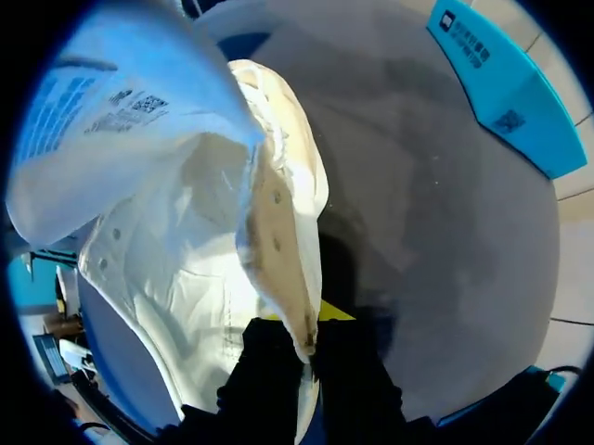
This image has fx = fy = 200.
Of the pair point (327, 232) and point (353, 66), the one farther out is point (353, 66).
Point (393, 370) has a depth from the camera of 13.4 cm.
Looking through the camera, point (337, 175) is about 15.7 cm away.
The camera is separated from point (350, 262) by 14.8 cm.
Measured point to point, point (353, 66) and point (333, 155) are 14.1 cm apart.
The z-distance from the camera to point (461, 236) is 14.8 cm.
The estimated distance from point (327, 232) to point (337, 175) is 4.8 cm.
